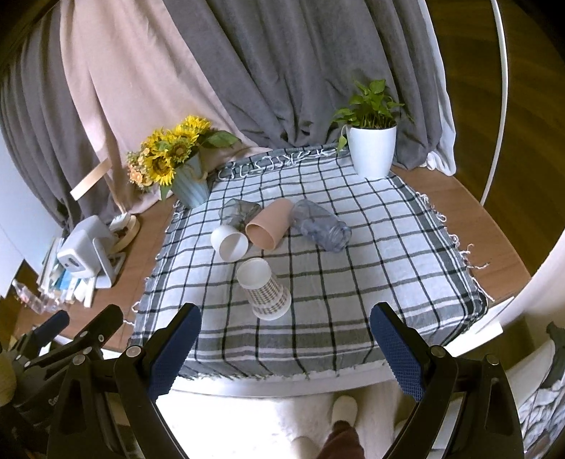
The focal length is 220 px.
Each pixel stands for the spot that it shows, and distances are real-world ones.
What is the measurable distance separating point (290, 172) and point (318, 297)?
0.45 metres

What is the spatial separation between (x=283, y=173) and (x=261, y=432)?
1.11 meters

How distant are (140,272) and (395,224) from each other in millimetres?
663

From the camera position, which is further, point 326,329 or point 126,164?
point 126,164

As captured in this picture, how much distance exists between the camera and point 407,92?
439 millimetres

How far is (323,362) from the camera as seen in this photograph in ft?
0.97

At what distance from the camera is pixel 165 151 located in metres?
0.47

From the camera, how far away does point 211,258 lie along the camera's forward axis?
491mm

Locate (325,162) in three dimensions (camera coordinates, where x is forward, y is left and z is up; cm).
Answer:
(69.4, -14.0, 21.8)

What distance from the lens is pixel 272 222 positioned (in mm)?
441

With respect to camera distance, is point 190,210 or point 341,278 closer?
point 341,278

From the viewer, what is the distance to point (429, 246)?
0.38 metres

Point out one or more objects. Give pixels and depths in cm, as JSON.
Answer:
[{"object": "houndstooth paper cup", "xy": [264, 290], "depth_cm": 31.0}]

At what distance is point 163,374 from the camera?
66mm

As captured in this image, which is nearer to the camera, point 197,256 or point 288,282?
point 288,282

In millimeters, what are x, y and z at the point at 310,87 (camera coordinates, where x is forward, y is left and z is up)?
(527, -76, 400)

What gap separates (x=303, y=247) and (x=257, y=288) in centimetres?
17.4

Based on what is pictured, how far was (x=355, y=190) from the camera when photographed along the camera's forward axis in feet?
1.82
